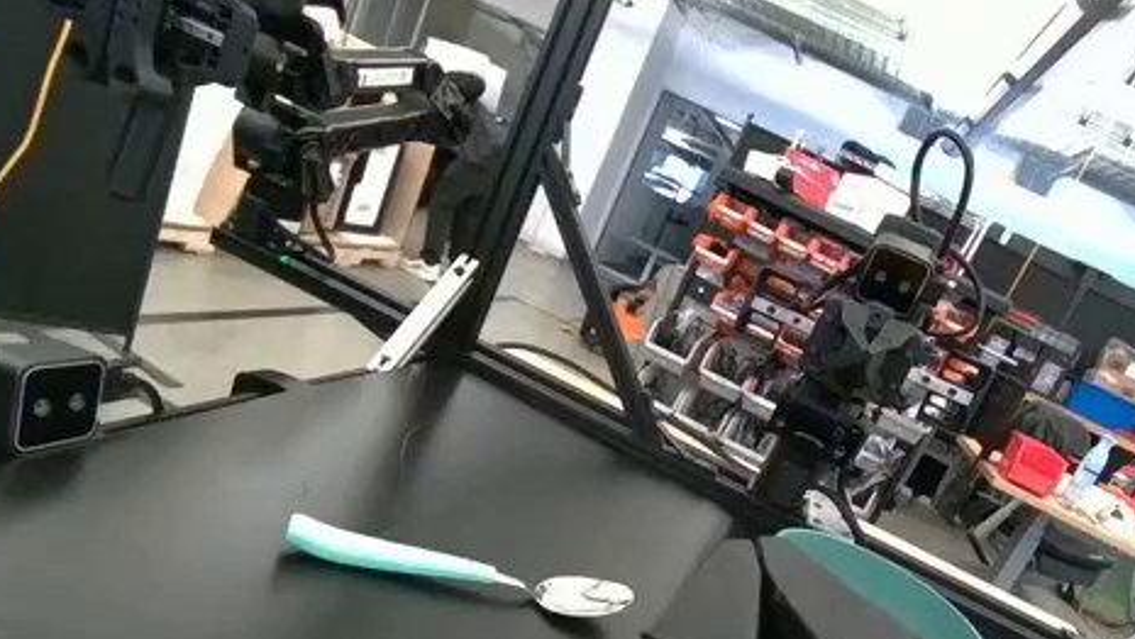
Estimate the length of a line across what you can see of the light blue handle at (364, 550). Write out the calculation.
Physical span: about 10.5 cm
Endpoints: (286, 530), (482, 582)
Span in pixels = sqrt((482 - 286)^2 + (582 - 530)^2) = 203 px
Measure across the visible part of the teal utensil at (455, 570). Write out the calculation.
Physical span: about 18.7 cm
Endpoints: (286, 533), (624, 607)
Span in pixels = sqrt((624 - 286)^2 + (607 - 533)^2) = 346 px
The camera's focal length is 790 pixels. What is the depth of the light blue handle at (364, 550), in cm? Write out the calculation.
Depth = focal length * physical span / span in pixels = 790 * 10.5 / 203 = 40.9 cm
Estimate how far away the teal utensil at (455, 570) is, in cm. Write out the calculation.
Depth = focal length * physical span / span in pixels = 790 * 18.7 / 346 = 42.7 cm
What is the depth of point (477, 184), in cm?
78.1
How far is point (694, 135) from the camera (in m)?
4.720
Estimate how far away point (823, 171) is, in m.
2.341
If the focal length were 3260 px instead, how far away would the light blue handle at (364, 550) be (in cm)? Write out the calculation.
Depth = focal length * physical span / span in pixels = 3260 * 10.5 / 203 = 168.6 cm
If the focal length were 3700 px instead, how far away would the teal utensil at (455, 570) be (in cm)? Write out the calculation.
Depth = focal length * physical span / span in pixels = 3700 * 18.7 / 346 = 200.0 cm
